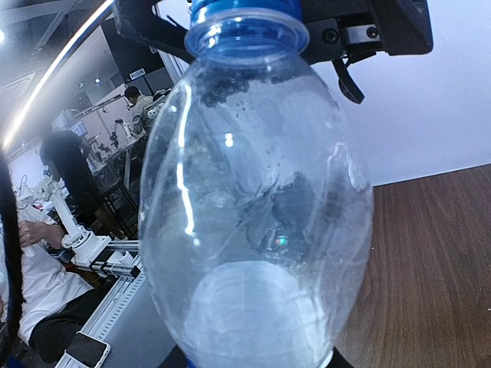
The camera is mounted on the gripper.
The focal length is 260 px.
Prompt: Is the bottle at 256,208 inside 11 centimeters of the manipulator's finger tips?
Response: yes

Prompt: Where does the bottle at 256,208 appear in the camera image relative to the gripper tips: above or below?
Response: above

